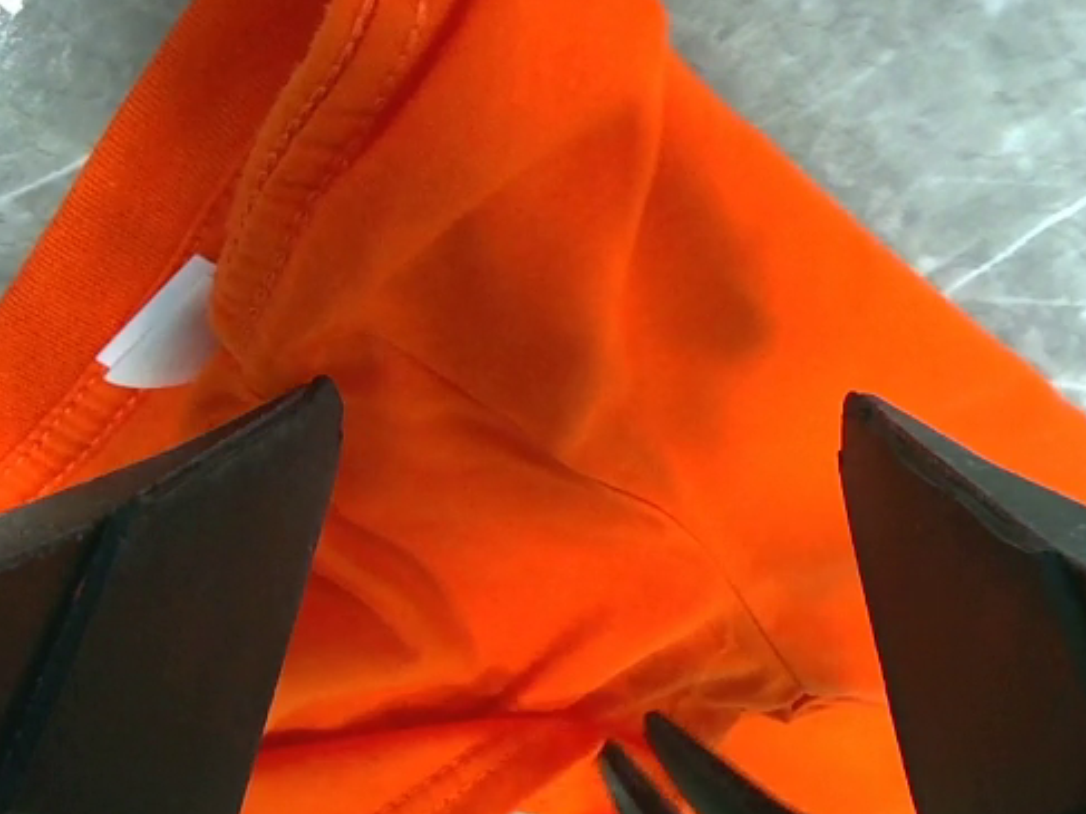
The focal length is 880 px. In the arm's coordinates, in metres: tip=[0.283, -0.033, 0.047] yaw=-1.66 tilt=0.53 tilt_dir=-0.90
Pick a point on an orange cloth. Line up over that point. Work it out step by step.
Orange cloth: pixel (592, 320)
Where the gripper would land: (558, 362)
Error right in the picture: about 0.006 m
Error up in the picture: about 0.009 m
Picture right, in the arm's axes = (cos(yaw), sin(yaw)) = (cos(-1.66), sin(-1.66)) = (-0.089, -0.996)
Picture up, in the arm's axes = (-sin(yaw), cos(yaw)) = (0.996, -0.089)
Move = error right * picture right + error up * picture up = 0.006 * (-0.089, -0.996) + 0.009 * (0.996, -0.089) = (0.008, -0.007) m
Target = tip + move = (0.283, -0.033) + (0.008, -0.007) = (0.291, -0.040) m
Distance to move = sqrt(0.008^2 + (-0.007)^2) = 0.011 m
Lined up before moving (within 0.02 m)? 0.011 < 0.02, so yes
